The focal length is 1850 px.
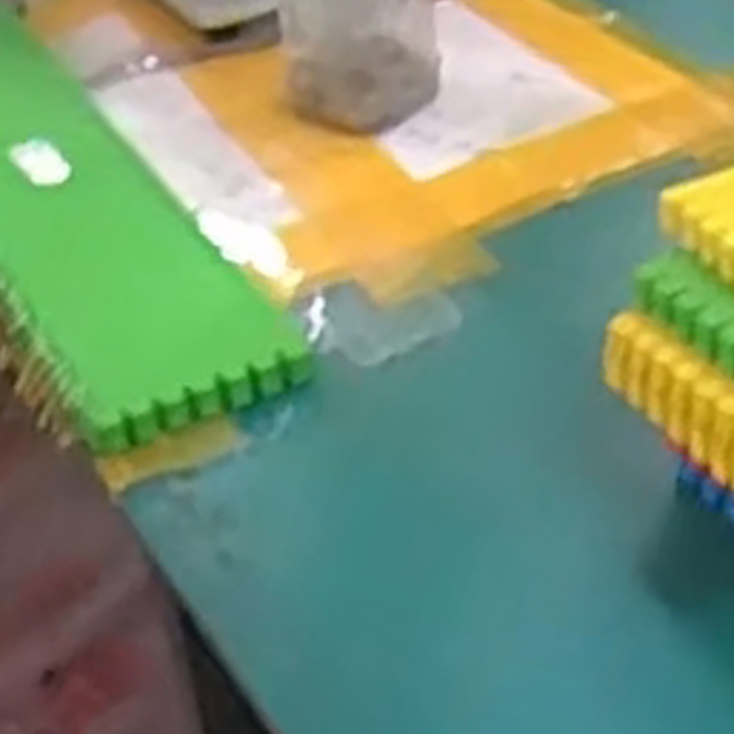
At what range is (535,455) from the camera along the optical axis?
1.921 ft

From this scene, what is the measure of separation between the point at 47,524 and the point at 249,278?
35.2cm

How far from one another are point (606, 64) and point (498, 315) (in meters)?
0.200

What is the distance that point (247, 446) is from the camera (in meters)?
0.604

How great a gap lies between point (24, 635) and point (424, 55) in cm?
40.4

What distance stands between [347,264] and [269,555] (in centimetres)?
15.8

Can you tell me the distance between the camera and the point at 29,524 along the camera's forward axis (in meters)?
0.979

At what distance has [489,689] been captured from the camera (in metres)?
0.510

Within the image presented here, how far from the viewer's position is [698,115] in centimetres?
75.6

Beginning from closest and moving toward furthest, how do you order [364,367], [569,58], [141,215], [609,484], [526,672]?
[526,672], [609,484], [364,367], [141,215], [569,58]

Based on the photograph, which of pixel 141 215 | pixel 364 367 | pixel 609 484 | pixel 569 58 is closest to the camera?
pixel 609 484

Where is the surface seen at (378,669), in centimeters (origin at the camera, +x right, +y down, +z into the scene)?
(0.3, 8.5, 52.0)

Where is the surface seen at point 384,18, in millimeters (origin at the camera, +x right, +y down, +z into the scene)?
(7, -142, 750)

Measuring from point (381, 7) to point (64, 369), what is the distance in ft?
0.730

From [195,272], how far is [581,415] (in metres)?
0.161

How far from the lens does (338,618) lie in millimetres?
536

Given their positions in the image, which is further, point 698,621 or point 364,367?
point 364,367

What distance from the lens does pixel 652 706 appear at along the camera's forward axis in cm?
50.0

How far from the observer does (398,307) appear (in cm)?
65.9

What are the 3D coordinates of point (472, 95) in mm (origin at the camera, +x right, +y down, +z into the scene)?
(45, -115, 781)

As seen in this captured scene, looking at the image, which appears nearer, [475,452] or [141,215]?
[475,452]

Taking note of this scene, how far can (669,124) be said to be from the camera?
75.1 cm
